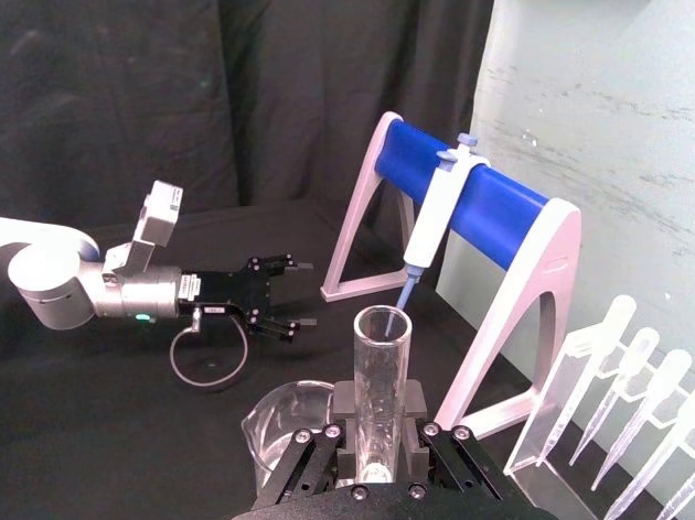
What's the distance to the spot at [43, 127] from the camera position, in cm? Leave out the unit. Answer: 68
Find the depth of the spot at [447, 388]. Use cm. Leave out the unit. Answer: 54
What's the z-distance of the spot at [202, 263] from the camera, in cm? Leave out the unit. Answer: 72
